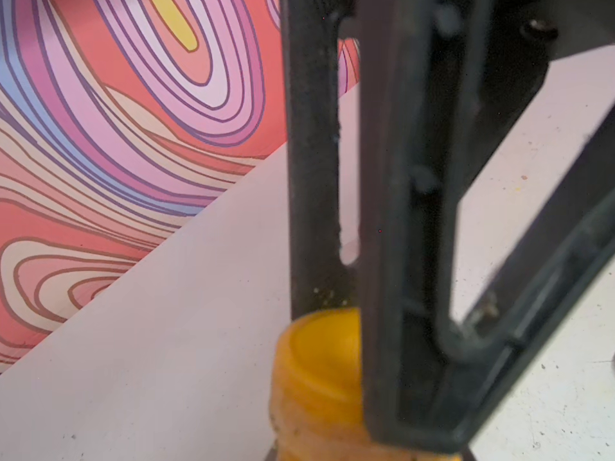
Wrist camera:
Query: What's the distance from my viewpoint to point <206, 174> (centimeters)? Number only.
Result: 65.2
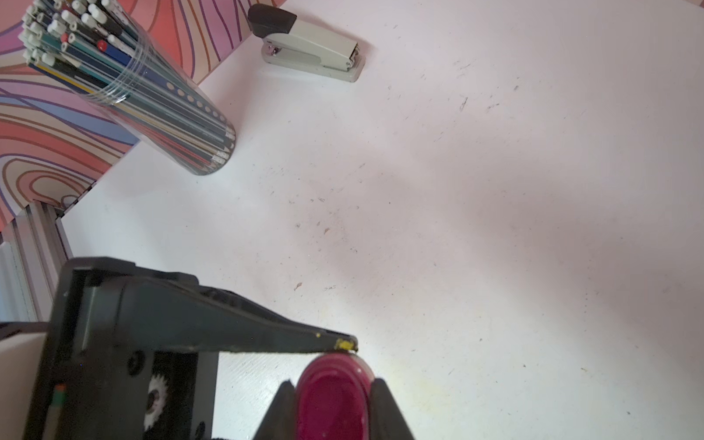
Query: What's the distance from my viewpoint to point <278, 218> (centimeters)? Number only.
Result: 34.0
